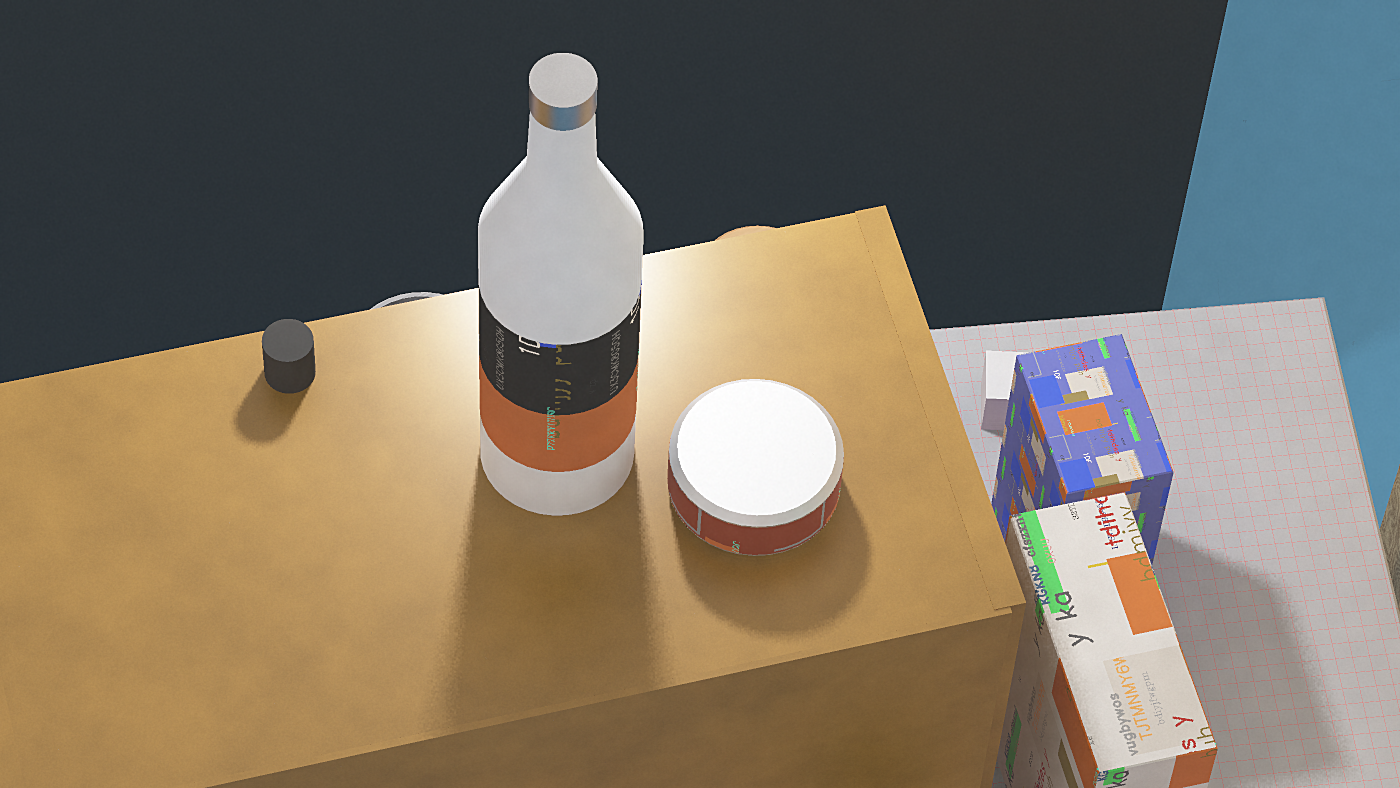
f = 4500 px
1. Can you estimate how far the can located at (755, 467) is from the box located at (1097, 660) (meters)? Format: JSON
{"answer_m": 0.25}
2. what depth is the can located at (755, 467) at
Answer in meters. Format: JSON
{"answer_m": 2.17}
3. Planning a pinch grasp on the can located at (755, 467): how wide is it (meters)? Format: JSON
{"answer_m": 0.08}
